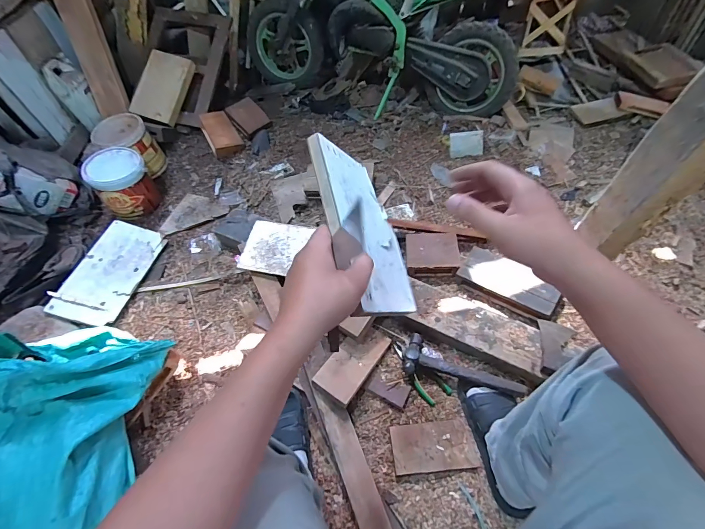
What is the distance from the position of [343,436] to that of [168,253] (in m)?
0.823

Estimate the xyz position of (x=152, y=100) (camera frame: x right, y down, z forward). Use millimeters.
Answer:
(-821, -674, 1413)

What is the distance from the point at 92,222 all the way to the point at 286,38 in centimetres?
109.4

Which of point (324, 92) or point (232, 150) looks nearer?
point (232, 150)

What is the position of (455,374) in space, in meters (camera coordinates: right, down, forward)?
(0.244, 0.259, 0.816)

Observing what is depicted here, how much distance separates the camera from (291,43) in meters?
1.534

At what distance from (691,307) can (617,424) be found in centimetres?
78.4

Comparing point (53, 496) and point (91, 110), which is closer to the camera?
point (53, 496)

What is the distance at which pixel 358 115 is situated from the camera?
1563 mm

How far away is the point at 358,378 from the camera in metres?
0.812

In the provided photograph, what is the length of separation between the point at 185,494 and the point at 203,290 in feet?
2.937

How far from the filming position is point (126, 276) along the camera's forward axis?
42.10 inches

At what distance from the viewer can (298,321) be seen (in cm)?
31.2

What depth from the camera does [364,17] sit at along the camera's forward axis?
1.342m

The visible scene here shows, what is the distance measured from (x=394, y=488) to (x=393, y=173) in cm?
97.8

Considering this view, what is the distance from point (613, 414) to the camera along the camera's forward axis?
0.360m

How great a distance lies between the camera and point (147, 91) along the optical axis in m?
1.426

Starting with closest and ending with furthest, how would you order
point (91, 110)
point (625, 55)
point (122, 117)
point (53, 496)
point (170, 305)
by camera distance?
point (53, 496) < point (170, 305) < point (122, 117) < point (91, 110) < point (625, 55)

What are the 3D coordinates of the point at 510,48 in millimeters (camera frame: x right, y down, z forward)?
(604, -827, 1321)

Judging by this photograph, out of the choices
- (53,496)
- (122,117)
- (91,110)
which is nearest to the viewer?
(53,496)

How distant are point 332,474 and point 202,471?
0.590 meters

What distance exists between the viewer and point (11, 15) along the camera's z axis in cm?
119.3

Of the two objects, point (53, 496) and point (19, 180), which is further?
point (19, 180)
